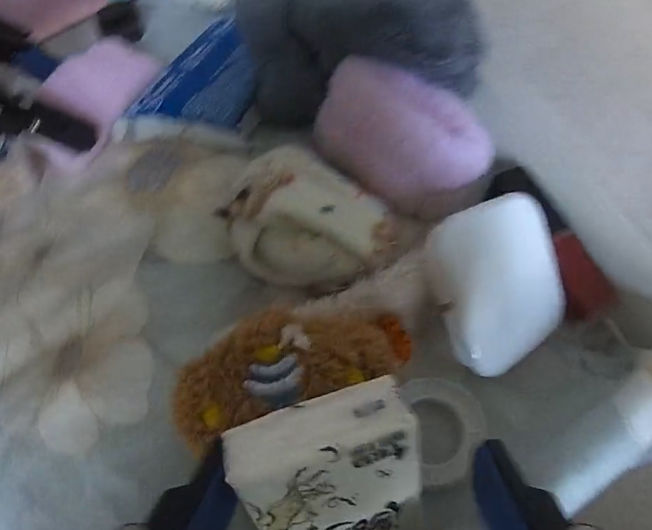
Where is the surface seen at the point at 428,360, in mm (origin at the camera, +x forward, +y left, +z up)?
(141, -34, -31)

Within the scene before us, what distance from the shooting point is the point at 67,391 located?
0.146m

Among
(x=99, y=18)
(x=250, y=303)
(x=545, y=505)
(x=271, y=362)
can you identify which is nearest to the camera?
(x=545, y=505)

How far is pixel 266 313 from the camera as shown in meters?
0.133

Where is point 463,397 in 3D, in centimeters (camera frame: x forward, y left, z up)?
(13.1, -4.4, -4.2)

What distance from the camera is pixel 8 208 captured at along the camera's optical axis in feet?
0.630

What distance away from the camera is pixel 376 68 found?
0.580 feet

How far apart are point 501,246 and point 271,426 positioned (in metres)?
0.096

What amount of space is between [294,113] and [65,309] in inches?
5.49

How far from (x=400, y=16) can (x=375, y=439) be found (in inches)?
6.33

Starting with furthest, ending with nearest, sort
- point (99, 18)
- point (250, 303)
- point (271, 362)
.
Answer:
point (99, 18), point (250, 303), point (271, 362)

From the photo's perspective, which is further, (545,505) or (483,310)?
(483,310)

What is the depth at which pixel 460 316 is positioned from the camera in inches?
5.31

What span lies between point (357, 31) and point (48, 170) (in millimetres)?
174

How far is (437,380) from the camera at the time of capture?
133mm

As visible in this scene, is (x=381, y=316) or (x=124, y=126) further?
(x=124, y=126)

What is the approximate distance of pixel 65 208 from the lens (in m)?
0.193

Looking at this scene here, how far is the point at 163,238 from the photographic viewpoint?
0.183 metres

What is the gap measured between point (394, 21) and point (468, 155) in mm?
65

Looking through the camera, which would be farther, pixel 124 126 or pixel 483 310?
pixel 124 126

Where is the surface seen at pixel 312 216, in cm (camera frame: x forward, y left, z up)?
(15.8, 0.5, 1.7)

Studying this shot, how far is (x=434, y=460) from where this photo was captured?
0.402ft

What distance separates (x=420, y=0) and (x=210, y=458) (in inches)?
7.15
